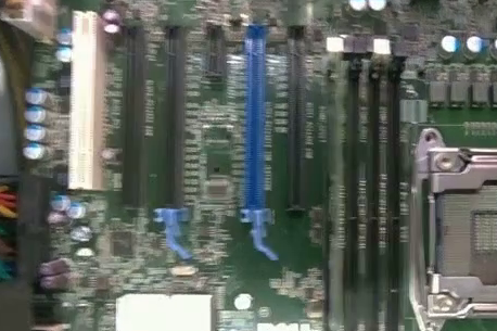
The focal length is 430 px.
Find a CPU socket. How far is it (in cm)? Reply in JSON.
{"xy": [492, 253], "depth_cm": 21.2}
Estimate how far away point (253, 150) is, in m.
0.214
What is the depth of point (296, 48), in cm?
21.4
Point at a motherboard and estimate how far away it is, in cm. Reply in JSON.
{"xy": [306, 136], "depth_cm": 21.6}
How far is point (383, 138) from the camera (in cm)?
21.5
